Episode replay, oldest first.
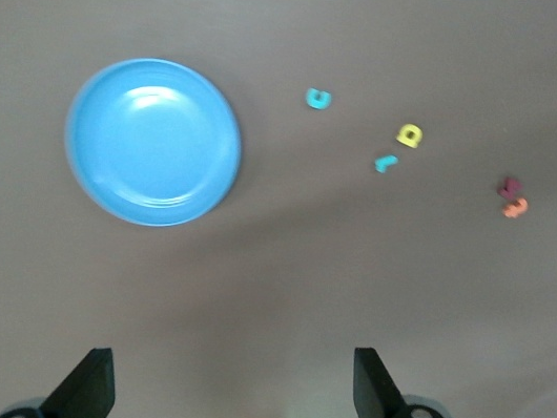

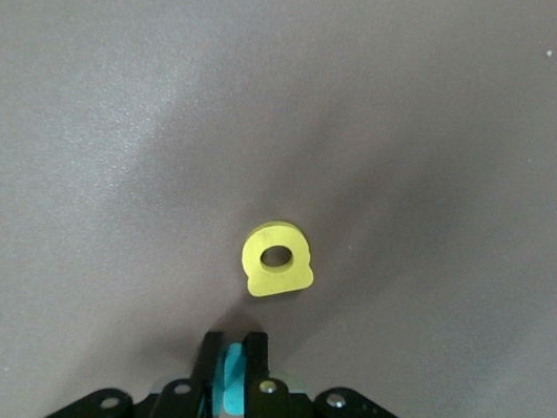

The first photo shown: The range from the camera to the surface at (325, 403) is 0.64 meters.
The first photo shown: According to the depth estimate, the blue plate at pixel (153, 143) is 0.49 meters from the camera.
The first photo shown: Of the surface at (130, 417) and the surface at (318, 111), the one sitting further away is the surface at (130, 417).
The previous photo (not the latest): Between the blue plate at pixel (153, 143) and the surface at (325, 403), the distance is 0.47 meters.
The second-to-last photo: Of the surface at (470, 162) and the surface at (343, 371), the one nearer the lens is the surface at (470, 162).
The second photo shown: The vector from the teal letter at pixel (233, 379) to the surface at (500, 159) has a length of 0.13 meters.
